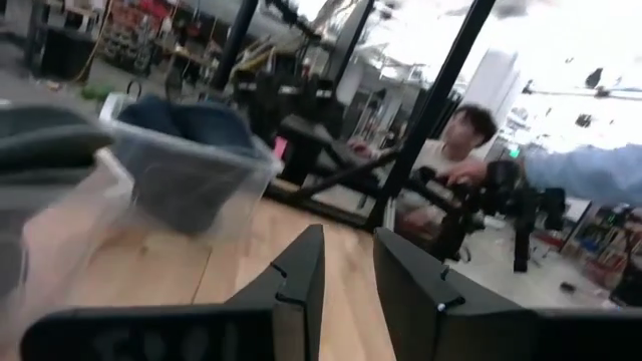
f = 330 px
**What's the distance to the surface at x=347, y=247 from the camera position?**
About 60.6 cm

**What's the distance to the surface at x=157, y=144 from the camera position?**
About 41.9 cm

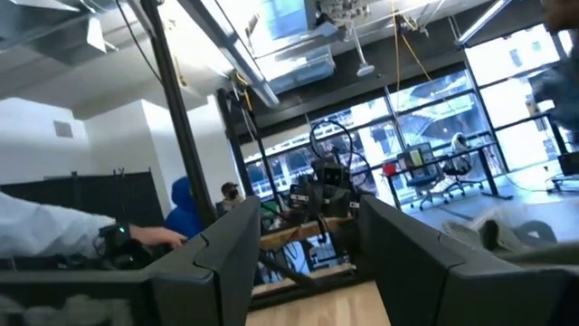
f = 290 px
**What's the distance to the surface at x=298, y=98 from the camera position?**
About 465.5 cm

**What's the distance to the surface at x=446, y=149 from the camera position?**
About 422.3 cm

